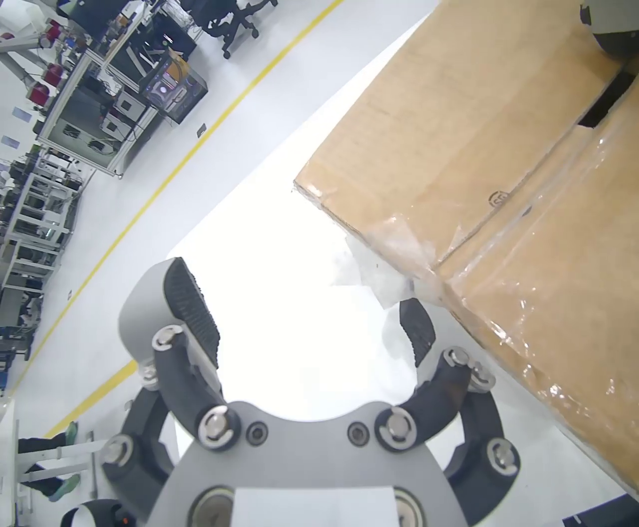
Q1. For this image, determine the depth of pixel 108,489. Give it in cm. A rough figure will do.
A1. Pixel 108,489 sits about 140 cm away.

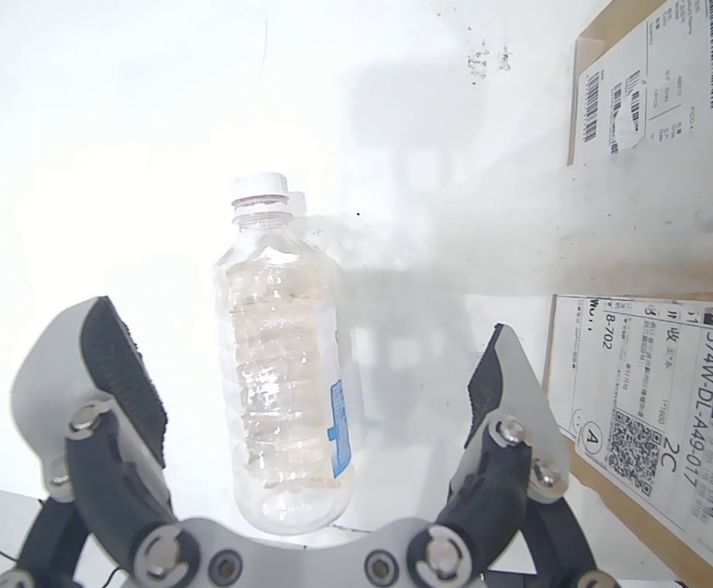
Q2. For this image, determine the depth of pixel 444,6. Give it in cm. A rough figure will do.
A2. Pixel 444,6 sits about 21 cm away.

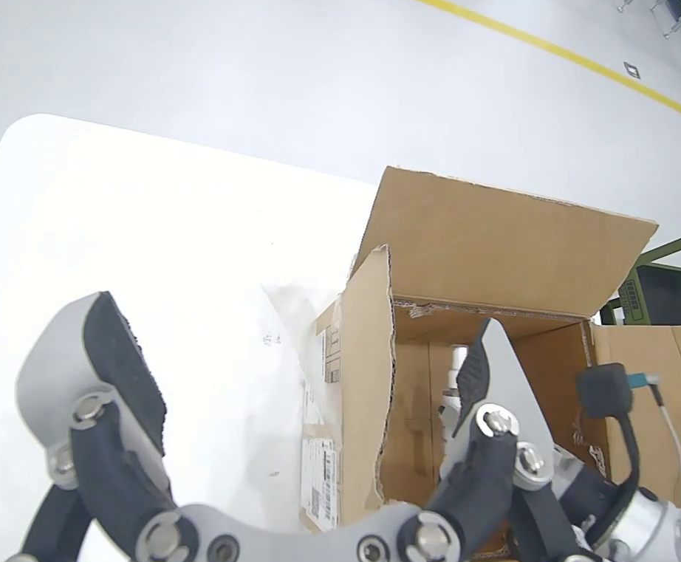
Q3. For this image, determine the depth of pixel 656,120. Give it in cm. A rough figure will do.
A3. Pixel 656,120 sits about 230 cm away.

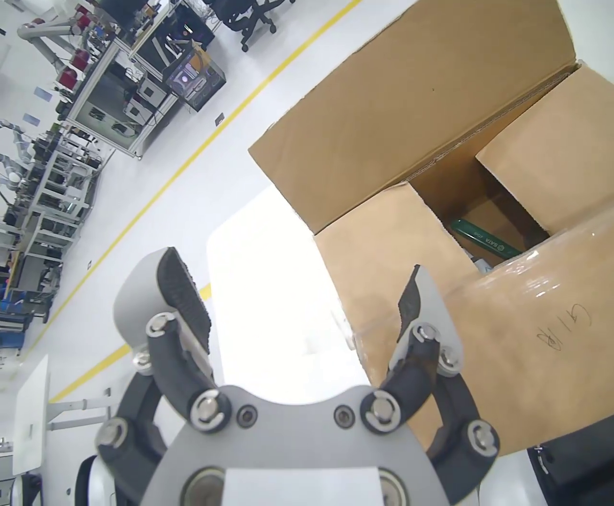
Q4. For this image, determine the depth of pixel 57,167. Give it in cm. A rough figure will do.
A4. Pixel 57,167 sits about 346 cm away.

